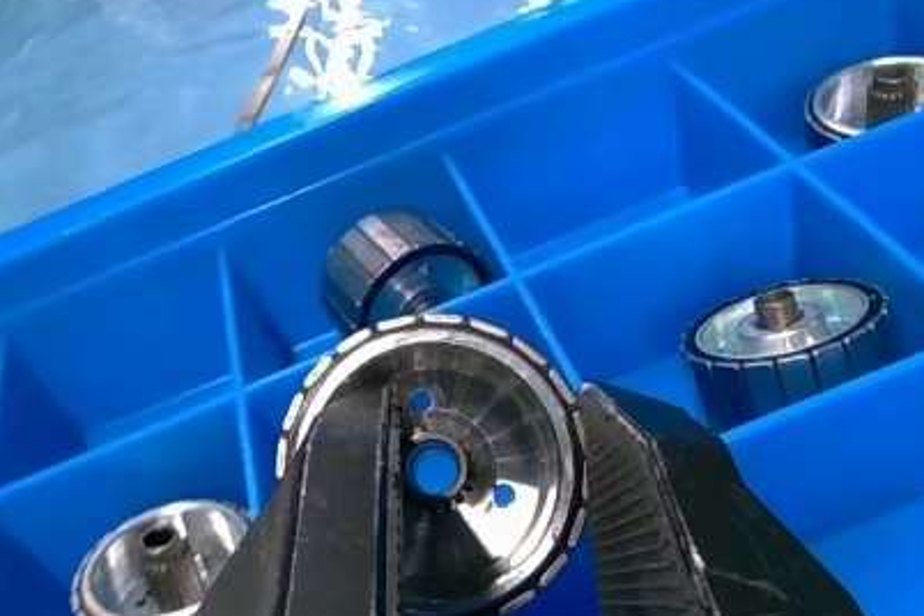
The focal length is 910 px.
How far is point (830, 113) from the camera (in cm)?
19.0
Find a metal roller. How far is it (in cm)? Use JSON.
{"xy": [495, 470], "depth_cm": 10.8}
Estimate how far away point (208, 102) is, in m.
0.371
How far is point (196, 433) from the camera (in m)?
0.169
